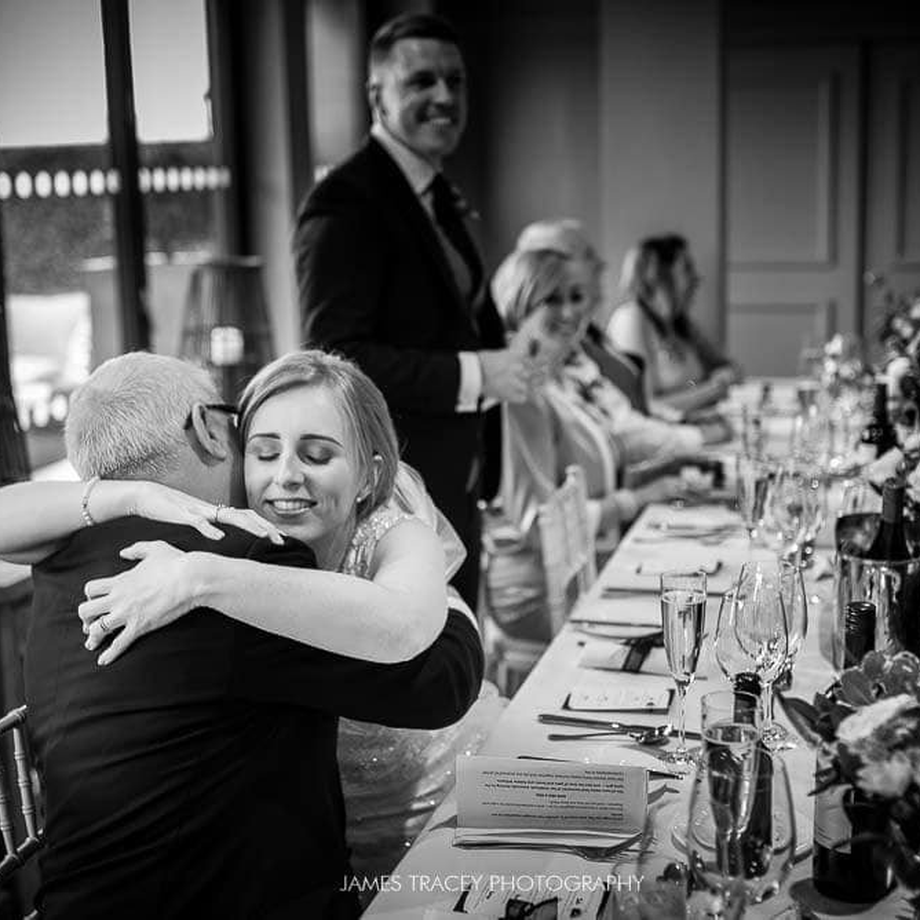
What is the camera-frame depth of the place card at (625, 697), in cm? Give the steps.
Opposite edges: (566, 695), (671, 694)
Physical size across the line of sight ≈ 15.5 cm
Apparent size = √((671 - 566)² + (695 - 694)²) = 105 px
Focal length ≈ 1310 px
Distance = focal length × physical size / apparent size = 1310 × 15.5 / 105 = 193.4 cm
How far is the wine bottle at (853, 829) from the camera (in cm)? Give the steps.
Opposite edges: (835, 768), (835, 902)
Physical size across the line of sight ≈ 13.3 cm
Apparent size = 902 - 768 = 134 px
Distance = focal length × physical size / apparent size = 1310 × 13.3 / 134 = 130.0 cm
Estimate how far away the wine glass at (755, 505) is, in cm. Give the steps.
Opposite edges: (756, 454), (756, 544)
Physical size across the line of sight ≈ 17.6 cm
Apparent size = 544 - 454 = 90 px
Distance = focal length × physical size / apparent size = 1310 × 17.6 / 90 = 256.2 cm
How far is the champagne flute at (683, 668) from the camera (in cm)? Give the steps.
Opposite edges: (683, 572), (683, 765)
Physical size across the line of sight ≈ 24.7 cm
Apparent size = 765 - 572 = 193 px
Distance = focal length × physical size / apparent size = 1310 × 24.7 / 193 = 167.7 cm
